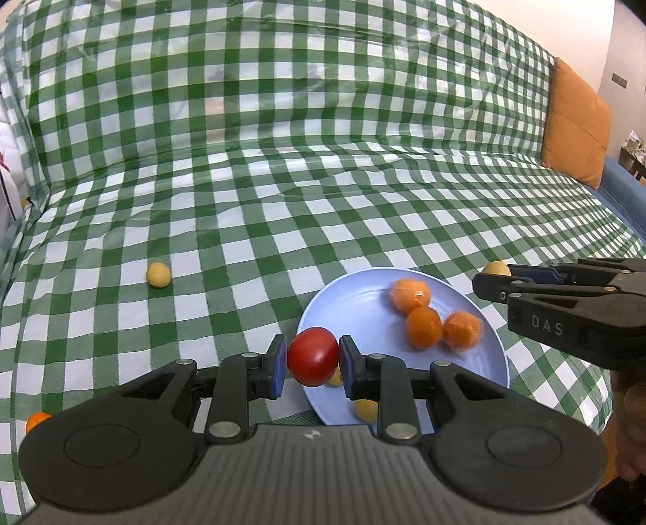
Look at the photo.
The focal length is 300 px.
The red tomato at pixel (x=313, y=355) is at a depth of 0.140m.
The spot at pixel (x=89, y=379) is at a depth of 0.196m.
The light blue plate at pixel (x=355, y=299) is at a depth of 0.295m.
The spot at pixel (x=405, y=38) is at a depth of 0.467m.
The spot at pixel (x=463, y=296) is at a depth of 0.290m.
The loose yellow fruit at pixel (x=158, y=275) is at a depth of 0.276m.
